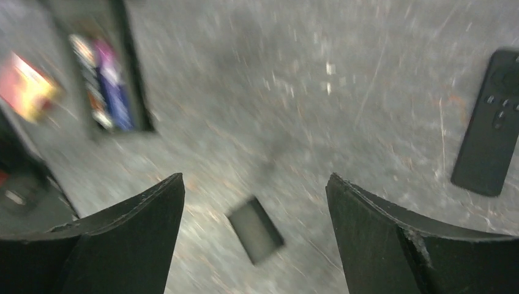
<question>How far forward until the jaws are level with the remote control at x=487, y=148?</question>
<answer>2.9 in from the fingertips.</answer>
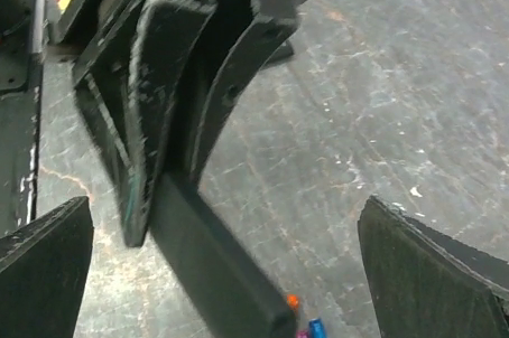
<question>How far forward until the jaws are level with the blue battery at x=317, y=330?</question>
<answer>2.0 in from the fingertips.</answer>
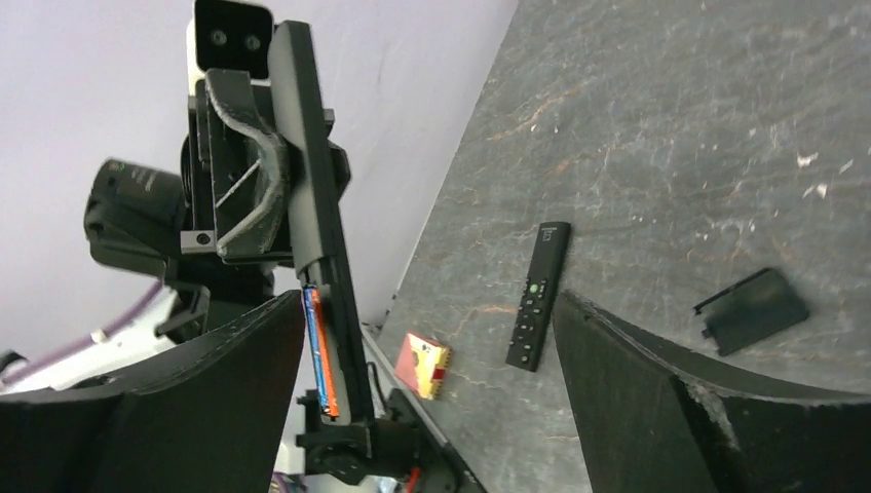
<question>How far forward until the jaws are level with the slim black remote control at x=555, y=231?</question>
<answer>8.4 in from the fingertips.</answer>
